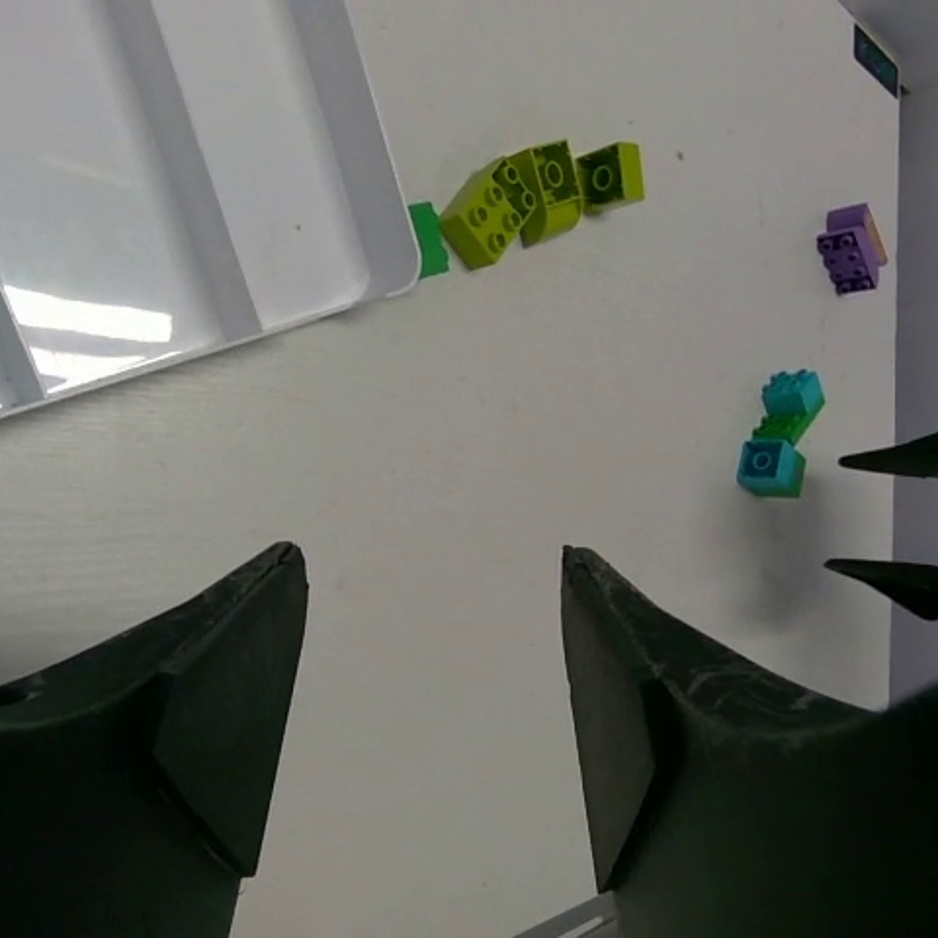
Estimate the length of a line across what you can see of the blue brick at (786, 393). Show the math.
Actual size ≈ 4.6 cm
Edge pixels: (763, 393), (823, 393)
Apparent size = 823 − 763 = 60 px
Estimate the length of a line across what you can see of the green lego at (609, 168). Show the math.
Actual size ≈ 3.5 cm
Edge pixels: (606, 146), (616, 206)
Apparent size = √((616 − 606)² + (206 − 146)²) = 61 px
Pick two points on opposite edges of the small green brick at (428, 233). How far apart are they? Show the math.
Actual size ≈ 3.1 cm
Edge pixels: (423, 204), (436, 273)
Apparent size = √((436 − 423)² + (273 − 204)²) = 70 px
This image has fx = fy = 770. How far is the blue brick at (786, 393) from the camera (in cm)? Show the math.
Distance from the camera = focal length × actual size ÷ apparent size = 770 × 4.6 ÷ 60 = 59.0 cm
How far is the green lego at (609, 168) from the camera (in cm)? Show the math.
Distance from the camera = focal length × actual size ÷ apparent size = 770 × 3.5 ÷ 61 = 44.2 cm
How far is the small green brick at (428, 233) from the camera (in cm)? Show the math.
Distance from the camera = focal length × actual size ÷ apparent size = 770 × 3.1 ÷ 70 = 34.1 cm
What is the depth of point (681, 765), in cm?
6.7
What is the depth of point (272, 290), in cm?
32.2
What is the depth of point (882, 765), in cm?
4.1
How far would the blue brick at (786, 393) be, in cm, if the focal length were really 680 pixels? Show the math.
Distance from the camera = focal length × actual size ÷ apparent size = 680 × 4.6 ÷ 60 = 52.1 cm
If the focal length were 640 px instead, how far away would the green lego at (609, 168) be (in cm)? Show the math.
Distance from the camera = focal length × actual size ÷ apparent size = 640 × 3.5 ÷ 61 = 36.7 cm
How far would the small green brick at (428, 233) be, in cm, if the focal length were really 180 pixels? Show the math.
Distance from the camera = focal length × actual size ÷ apparent size = 180 × 3.1 ÷ 70 = 8.0 cm
